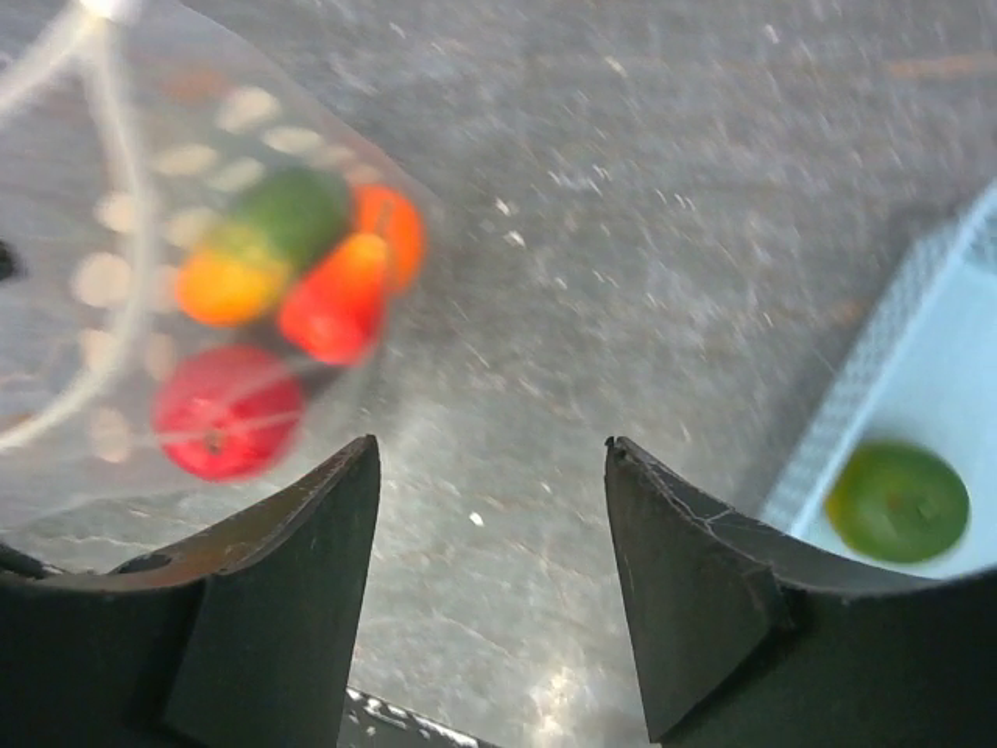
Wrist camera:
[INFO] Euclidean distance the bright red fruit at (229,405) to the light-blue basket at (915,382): 42.9 cm
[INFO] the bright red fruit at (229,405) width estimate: 7.3 cm
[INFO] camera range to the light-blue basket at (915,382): 40.2 cm
